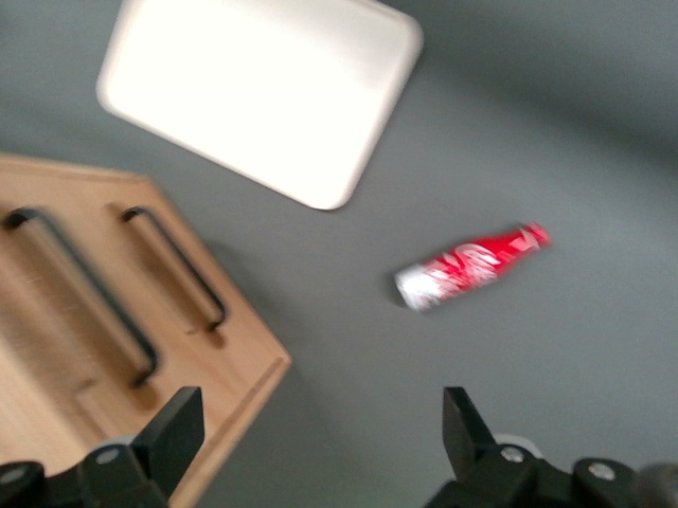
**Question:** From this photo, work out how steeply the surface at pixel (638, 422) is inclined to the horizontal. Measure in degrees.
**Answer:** 0

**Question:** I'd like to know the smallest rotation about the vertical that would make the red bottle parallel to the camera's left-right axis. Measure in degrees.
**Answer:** 24

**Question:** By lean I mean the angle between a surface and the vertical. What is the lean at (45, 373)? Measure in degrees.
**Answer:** 0

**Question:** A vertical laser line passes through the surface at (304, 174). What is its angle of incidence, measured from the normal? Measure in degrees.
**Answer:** 1

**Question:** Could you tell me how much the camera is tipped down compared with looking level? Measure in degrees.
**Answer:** 79

